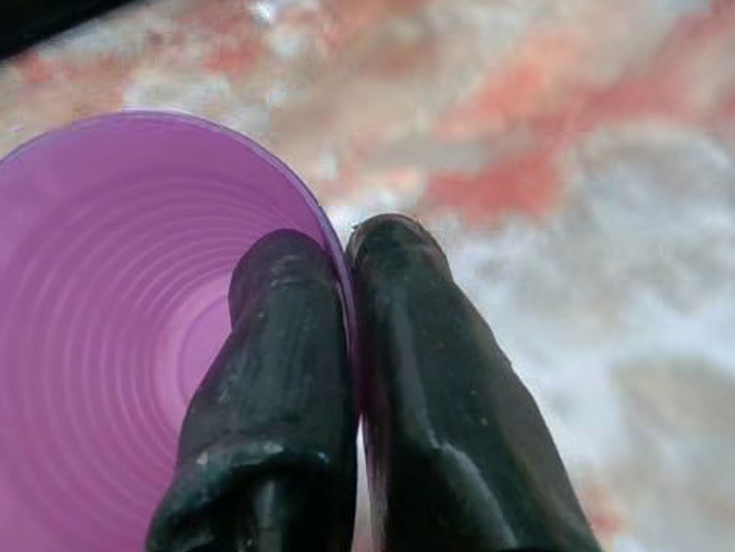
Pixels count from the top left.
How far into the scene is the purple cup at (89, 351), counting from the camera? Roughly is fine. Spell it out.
thirteen centimetres

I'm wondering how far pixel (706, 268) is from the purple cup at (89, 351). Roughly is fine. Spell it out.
nineteen centimetres

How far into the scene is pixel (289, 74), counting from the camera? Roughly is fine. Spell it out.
forty centimetres

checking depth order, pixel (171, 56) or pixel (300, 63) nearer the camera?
pixel (300, 63)

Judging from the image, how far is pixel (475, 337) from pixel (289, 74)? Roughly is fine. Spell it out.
thirty-seven centimetres

